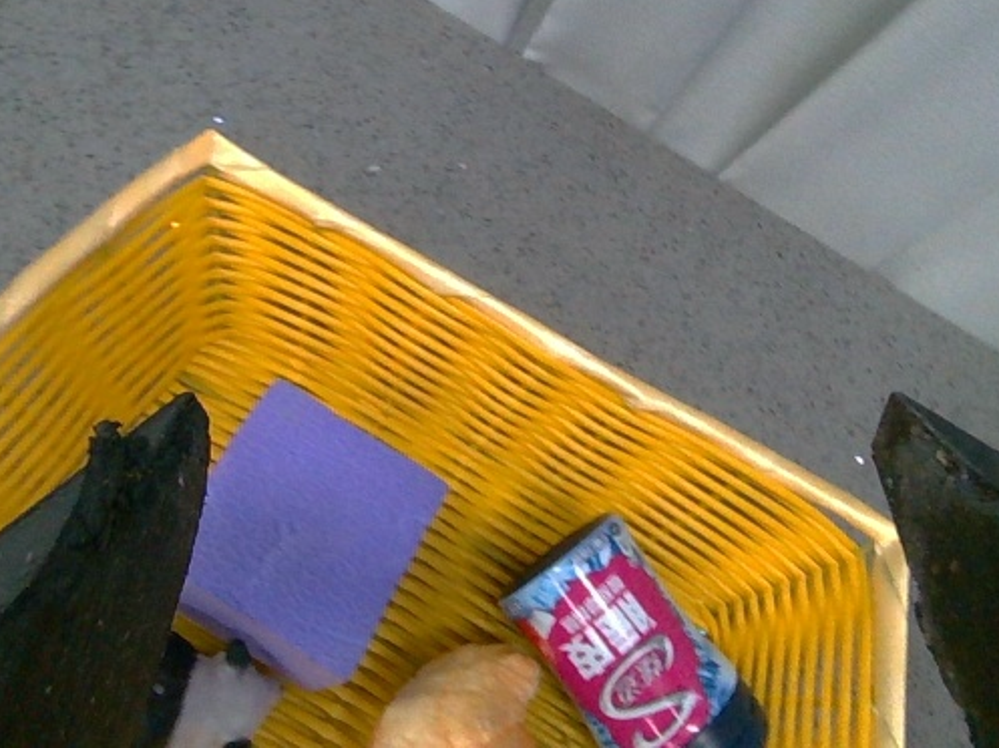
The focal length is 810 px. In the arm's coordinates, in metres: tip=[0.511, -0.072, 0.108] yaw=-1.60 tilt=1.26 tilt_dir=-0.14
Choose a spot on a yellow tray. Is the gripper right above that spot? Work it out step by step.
Yellow tray: at (218, 280)
Spot straight below the gripper: (319, 681)
Gap right in the image ~ -0.048 m
Gap up in the image ~ 0.135 m
Image right, in the arm's axes = (cos(yaw), sin(yaw)) = (cos(-1.60), sin(-1.60)) = (-0.029, -1.000)
Image up, in the arm's axes = (-sin(yaw), cos(yaw)) = (1.000, -0.029)
Move = gap right * image right + gap up * image up = -0.048 * (-0.029, -1.000) + 0.135 * (1.000, -0.029) = (0.136, 0.044) m
Goal = tip + move = (0.511, -0.072) + (0.136, 0.044) = (0.647, -0.028) m
Length of the move = sqrt(0.136**2 + 0.044**2) = 0.143 m
Lined up (within 0.02 m)? 0.143 >= 0.02, so no
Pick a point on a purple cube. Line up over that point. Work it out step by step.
Purple cube: at (316, 515)
Spot straight below the gripper: (319, 681)
Gap right in the image ~ -0.007 m
Gap up in the image ~ 0.039 m
Image right, in the arm's axes = (cos(yaw), sin(yaw)) = (cos(-1.60), sin(-1.60)) = (-0.029, -1.000)
Image up, in the arm's axes = (-sin(yaw), cos(yaw)) = (1.000, -0.029)
Move = gap right * image right + gap up * image up = -0.007 * (-0.029, -1.000) + 0.039 * (1.000, -0.029) = (0.039, 0.006) m
Goal = tip + move = (0.511, -0.072) + (0.039, 0.006) = (0.550, -0.066) m
Length of the move = sqrt(0.039**2 + 0.006**2) = 0.039 m
Lined up to begin with (within 0.02 m)? 0.039 >= 0.02, so no
